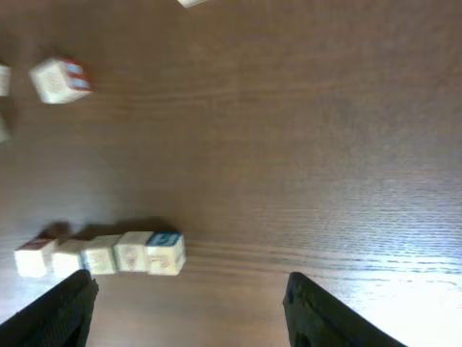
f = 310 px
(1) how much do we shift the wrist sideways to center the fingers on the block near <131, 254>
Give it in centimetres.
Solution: left: 5.6
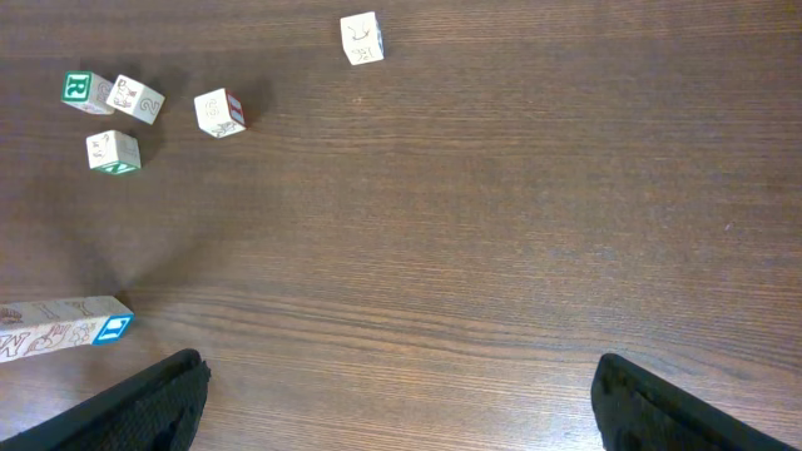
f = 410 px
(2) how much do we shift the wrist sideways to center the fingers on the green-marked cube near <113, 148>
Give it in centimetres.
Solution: left: 26.4
